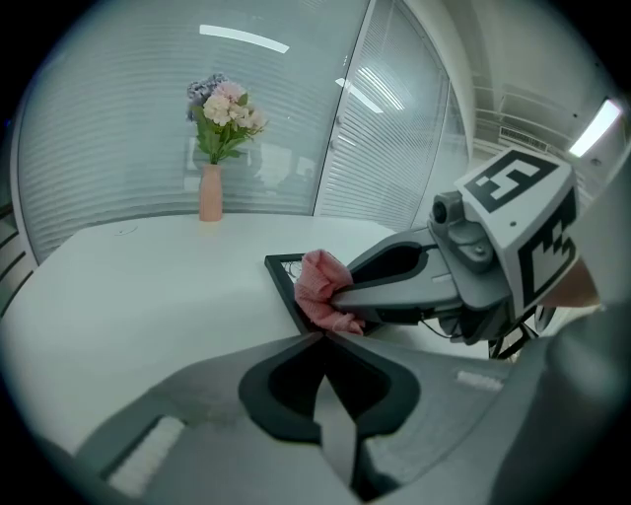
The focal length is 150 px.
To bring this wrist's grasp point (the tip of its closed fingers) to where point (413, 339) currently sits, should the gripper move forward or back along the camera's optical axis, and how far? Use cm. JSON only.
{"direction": "forward", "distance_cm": 3.7}

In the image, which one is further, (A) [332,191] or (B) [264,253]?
(A) [332,191]

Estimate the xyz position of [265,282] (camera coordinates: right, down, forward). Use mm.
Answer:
(-66, 35, 177)

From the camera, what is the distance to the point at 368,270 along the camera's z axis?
0.438 ft

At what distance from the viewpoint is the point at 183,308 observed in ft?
0.35

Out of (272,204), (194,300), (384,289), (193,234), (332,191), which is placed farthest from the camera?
(332,191)

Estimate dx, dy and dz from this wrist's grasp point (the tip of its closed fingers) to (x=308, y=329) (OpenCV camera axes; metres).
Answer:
(-0.017, 0.013, 0.011)

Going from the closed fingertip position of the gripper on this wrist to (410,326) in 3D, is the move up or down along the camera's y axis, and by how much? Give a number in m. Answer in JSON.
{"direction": "down", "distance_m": 0.042}

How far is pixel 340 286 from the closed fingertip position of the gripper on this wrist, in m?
0.03

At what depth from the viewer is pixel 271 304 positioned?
0.15 metres

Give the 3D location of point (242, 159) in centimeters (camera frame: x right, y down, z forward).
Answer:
(-21.7, -26.9, 35.2)

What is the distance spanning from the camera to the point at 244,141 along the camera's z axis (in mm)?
241

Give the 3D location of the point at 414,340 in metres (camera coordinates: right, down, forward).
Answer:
(0.115, 0.104, 0.145)

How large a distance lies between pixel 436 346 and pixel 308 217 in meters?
0.50

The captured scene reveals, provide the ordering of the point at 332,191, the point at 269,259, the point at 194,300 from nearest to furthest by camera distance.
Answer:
the point at 194,300 < the point at 269,259 < the point at 332,191

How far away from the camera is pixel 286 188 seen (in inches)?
18.65

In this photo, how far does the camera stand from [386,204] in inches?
33.69

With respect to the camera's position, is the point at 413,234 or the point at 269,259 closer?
the point at 413,234

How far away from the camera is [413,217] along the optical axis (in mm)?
1206

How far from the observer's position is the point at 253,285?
6.57 inches

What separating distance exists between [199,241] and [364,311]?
27.2cm

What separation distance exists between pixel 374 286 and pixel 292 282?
0.10 metres

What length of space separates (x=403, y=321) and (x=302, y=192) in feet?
1.70

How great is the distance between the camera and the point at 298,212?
0.55 m

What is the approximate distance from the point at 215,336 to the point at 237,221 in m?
0.30

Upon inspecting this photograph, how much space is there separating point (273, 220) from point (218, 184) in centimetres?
16.9
